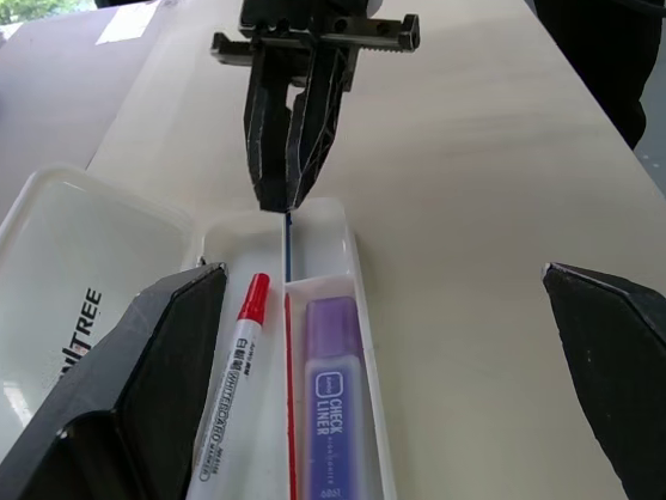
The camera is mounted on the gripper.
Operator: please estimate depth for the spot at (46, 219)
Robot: Around 8.7 inches
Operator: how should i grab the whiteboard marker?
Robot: by the barrel, not the cap
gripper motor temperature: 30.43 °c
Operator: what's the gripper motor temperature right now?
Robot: 30.43 °c
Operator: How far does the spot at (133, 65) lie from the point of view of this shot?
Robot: Around 19.9 inches
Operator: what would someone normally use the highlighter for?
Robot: it's for marking important bits of text so they stand out.
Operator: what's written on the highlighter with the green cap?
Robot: its cap is purple; it says check liner
